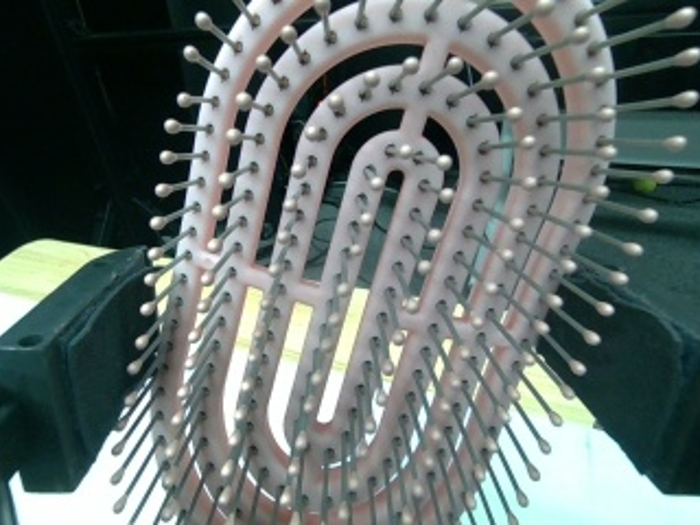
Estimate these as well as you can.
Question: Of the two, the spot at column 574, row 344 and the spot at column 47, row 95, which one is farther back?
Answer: the spot at column 47, row 95

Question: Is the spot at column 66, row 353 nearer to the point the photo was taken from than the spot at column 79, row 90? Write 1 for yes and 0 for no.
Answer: 1

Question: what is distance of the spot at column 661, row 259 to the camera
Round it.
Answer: about 1.51 metres

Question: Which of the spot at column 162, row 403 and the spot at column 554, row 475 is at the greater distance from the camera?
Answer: the spot at column 554, row 475

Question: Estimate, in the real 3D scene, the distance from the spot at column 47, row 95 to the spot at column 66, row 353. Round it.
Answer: about 1.40 metres

